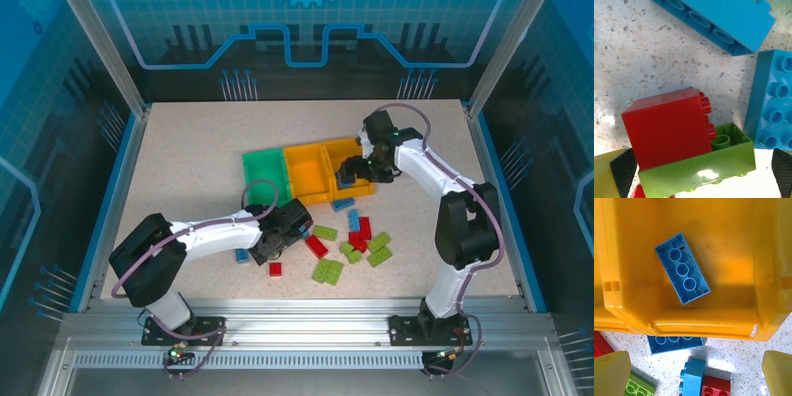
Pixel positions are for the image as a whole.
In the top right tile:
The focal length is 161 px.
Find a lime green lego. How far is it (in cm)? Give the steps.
Position in the image: (698, 169)
Edge pixels: (640, 179), (752, 144)
Size in the image = sqrt((752 - 640)**2 + (179 - 144)**2) = 117 px
Real size ~ 6.3 cm
Distance = focal length * real size / size in the image = 161 * 6.3 / 117 = 8.7 cm
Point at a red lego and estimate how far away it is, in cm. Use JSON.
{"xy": [668, 128], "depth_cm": 7.9}
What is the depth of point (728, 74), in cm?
11.0
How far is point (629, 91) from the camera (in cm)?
10.2
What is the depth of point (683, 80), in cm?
10.6
